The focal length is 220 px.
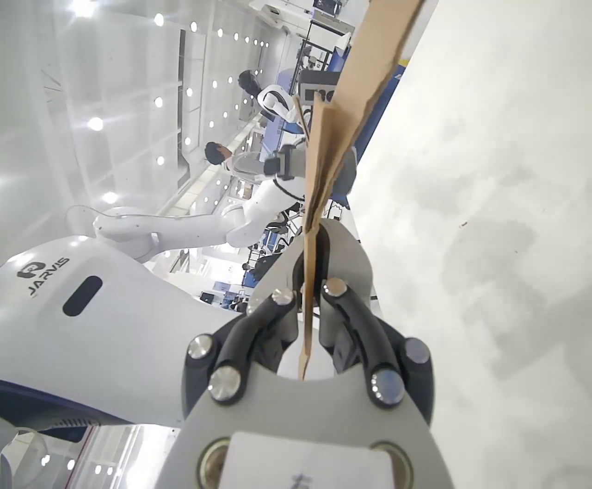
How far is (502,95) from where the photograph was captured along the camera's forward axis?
0.280 m

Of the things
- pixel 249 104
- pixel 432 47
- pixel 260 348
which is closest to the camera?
pixel 260 348

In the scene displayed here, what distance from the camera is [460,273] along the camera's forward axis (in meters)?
0.274

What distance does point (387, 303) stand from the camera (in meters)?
0.388

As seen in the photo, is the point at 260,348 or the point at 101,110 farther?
the point at 101,110

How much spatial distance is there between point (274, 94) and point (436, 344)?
7.677 feet

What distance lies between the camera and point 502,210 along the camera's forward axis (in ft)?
0.806

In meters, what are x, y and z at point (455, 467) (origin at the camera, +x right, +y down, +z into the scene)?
(0.158, 0.244, 0.207)

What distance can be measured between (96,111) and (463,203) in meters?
4.798

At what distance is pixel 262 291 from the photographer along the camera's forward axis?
9.2cm

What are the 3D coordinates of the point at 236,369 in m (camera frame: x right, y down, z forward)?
(-0.018, 0.037, 0.058)

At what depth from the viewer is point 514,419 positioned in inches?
6.96

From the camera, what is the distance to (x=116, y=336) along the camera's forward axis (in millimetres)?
298

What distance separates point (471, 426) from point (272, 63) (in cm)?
798.0

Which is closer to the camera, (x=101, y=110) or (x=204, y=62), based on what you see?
(x=101, y=110)

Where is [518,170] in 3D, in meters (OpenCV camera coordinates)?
(0.240, -0.070, 0.239)

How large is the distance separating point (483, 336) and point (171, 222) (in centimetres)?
63.3

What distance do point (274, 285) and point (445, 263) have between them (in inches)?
11.44

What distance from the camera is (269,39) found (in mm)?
6016

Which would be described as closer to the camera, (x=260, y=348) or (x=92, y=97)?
(x=260, y=348)

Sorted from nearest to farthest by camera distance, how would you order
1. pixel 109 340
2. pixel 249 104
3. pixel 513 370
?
pixel 513 370
pixel 109 340
pixel 249 104

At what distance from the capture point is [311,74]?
0.283 meters

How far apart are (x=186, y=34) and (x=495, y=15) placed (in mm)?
6112
